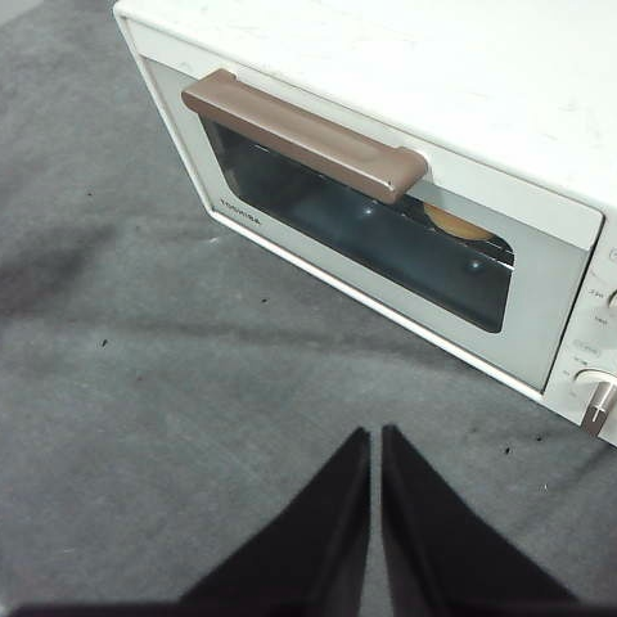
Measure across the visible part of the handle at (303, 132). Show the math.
Physical size ~ 2.5 cm
Opposite edges: (292, 159), (311, 114)
Size in the image = sqrt((311 - 292)**2 + (159 - 114)**2) = 49 px
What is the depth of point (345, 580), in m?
0.09
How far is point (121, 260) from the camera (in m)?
0.50
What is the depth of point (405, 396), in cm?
40.4
